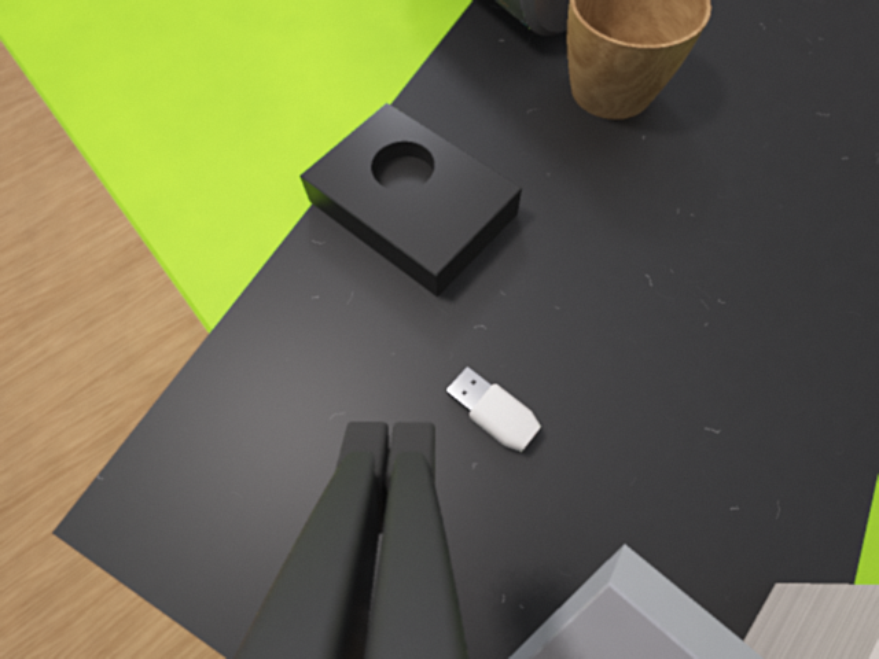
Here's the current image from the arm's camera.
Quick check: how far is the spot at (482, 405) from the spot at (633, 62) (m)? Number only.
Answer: 0.152
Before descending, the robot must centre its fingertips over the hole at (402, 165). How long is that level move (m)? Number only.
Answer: 0.134
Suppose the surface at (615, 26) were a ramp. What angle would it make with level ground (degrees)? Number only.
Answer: 76
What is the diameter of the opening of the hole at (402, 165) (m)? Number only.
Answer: 0.027
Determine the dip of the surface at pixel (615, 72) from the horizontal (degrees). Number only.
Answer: 81
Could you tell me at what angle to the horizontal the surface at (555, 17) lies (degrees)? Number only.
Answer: 90
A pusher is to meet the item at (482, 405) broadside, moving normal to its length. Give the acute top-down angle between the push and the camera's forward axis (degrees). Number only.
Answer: 41
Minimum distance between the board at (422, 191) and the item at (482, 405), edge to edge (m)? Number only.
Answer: 0.034
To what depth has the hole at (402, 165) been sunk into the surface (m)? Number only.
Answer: 0.009
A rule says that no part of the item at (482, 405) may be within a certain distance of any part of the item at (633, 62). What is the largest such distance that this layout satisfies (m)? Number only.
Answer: 0.140
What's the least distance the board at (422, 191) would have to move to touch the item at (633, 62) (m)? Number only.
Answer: 0.063
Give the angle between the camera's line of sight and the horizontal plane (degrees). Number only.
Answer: 65
